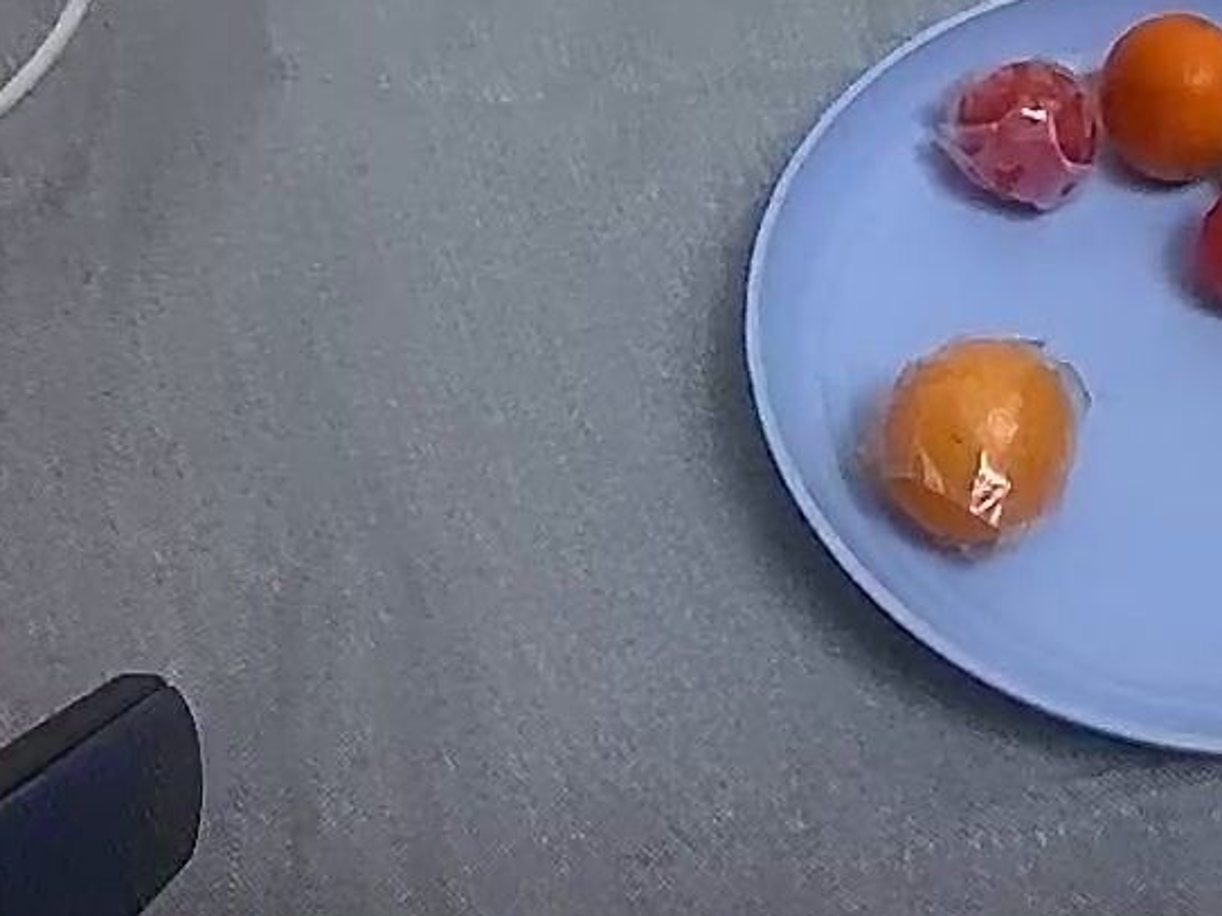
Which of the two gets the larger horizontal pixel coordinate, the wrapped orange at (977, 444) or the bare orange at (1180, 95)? the bare orange
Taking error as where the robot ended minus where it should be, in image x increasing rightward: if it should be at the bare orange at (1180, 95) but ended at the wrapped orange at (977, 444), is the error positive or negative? negative
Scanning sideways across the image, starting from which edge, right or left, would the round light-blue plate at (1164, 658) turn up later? left
